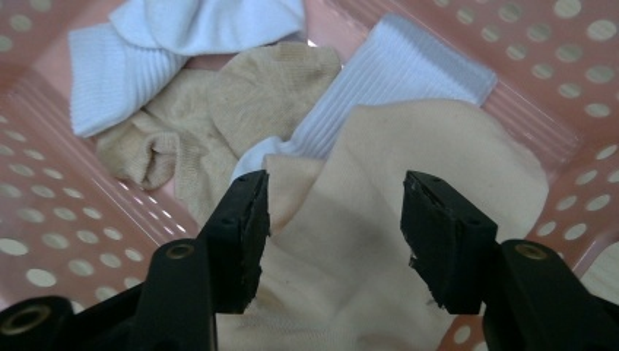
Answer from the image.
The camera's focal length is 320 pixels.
depth of the cream sock at (434, 145)
Give it in cm. Roughly is fine.
=> 13
The pink basket at (44, 220) vs the tan sock at (219, 110), which is nearer the lens?
=> pink basket
Does the spot at pixel (453, 70) or the spot at pixel (98, 284) sit farther from the camera?
=> spot at pixel (453, 70)
How far away does the spot at pixel (326, 193) sit from the point where this was shot in cm? Roughly is fine.
=> 13
How far off is the white ribbed sock at (394, 81) from whoever took this picture in cm? Roughly is fine.
=> 16
Estimate the real-world distance between the spot at pixel (224, 182) and the white ribbed sock at (394, 81). Give it in cm. Roughly is fine.
=> 10
Let me know the depth of the spot at pixel (224, 182). Give it in cm. Roughly is fine.
=> 16
What's the range from the camera to the spot at pixel (394, 176) in cm? Roughly is fine.
=> 12
